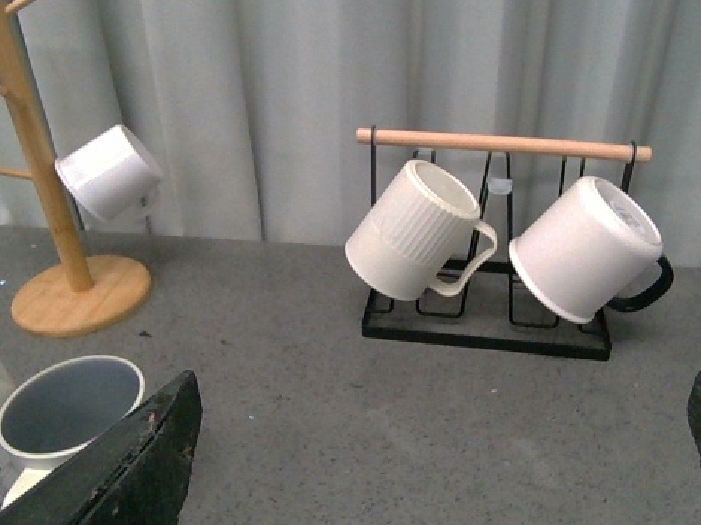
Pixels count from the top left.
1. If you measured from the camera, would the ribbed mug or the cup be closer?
The cup
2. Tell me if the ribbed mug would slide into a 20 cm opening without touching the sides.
Yes
